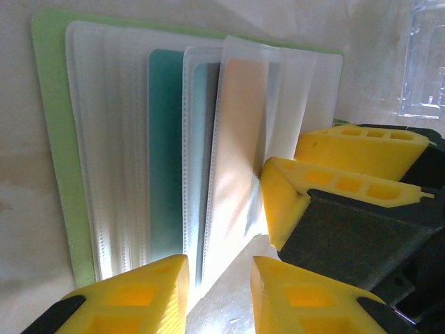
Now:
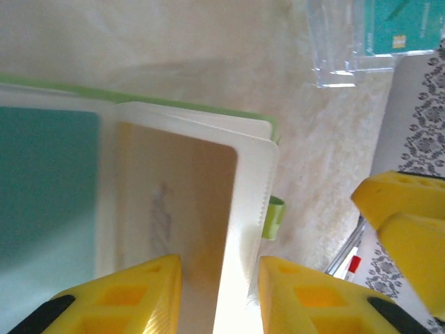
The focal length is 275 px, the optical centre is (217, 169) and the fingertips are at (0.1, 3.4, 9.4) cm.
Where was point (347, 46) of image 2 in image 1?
[430, 82]
